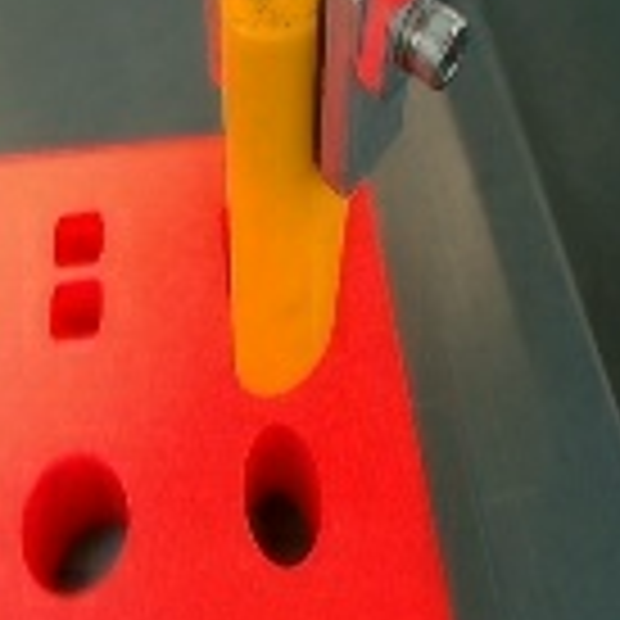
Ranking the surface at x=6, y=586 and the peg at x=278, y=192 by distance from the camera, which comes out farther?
The surface at x=6, y=586
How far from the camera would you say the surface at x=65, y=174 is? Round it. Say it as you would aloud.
Twenty-nine centimetres
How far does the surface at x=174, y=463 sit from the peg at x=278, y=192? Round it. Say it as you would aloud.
Twelve centimetres
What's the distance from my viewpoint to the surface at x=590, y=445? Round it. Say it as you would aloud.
Thirty-one centimetres
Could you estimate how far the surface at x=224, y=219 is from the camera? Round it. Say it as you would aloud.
Twenty-eight centimetres
